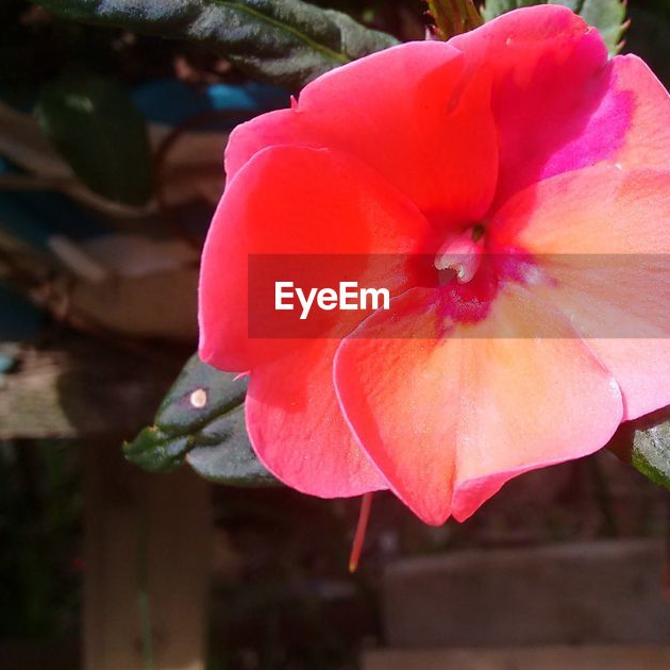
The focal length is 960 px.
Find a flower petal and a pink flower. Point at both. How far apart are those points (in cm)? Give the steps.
Flower petal: at (470, 398), depth ~ 10.9 cm
Pink flower: at (466, 263), depth ~ 11.2 cm
Offset across the image ~ 1.5 cm
Depth offset = 11.2 - 10.9 = 0.3 cm
Distance = sqrt(offset across the image**2 + depth offset**2) = sqrt(1.5**2 + 0.3**2) = 1.5 cm
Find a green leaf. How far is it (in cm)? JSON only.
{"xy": [189, 7], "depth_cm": 12.4}
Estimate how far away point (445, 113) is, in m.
0.104
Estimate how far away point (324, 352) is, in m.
0.108
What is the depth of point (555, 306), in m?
0.112
